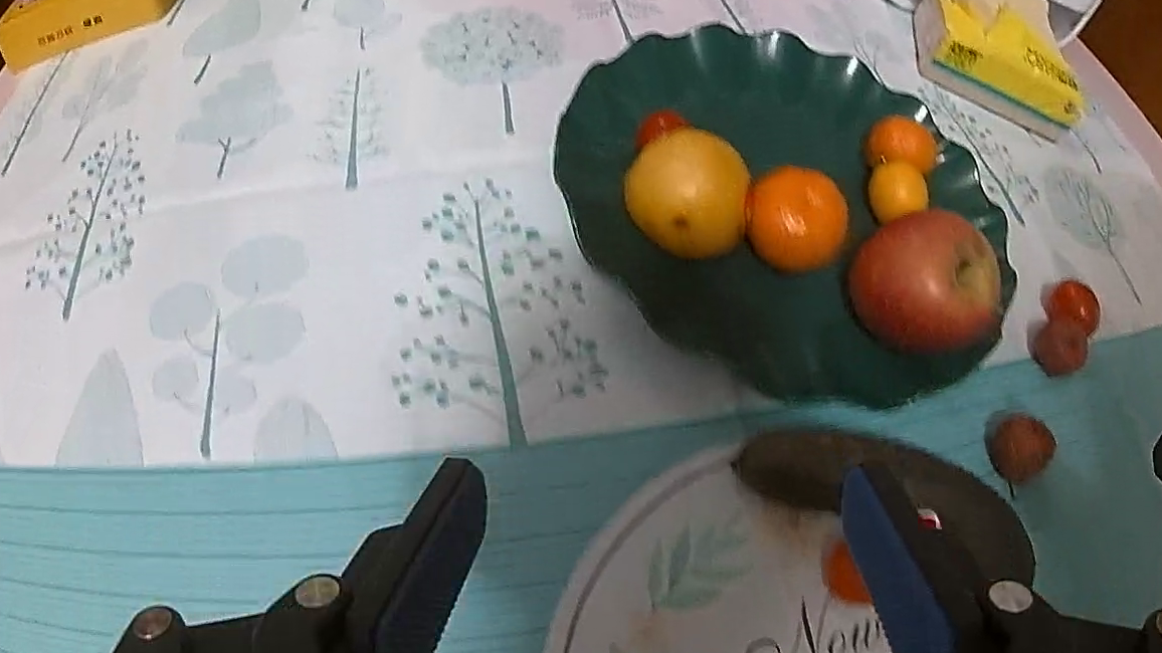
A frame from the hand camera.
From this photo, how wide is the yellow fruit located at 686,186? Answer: 0.049 m
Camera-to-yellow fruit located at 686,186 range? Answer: 0.237 m
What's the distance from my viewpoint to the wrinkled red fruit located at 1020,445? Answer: 0.233 m
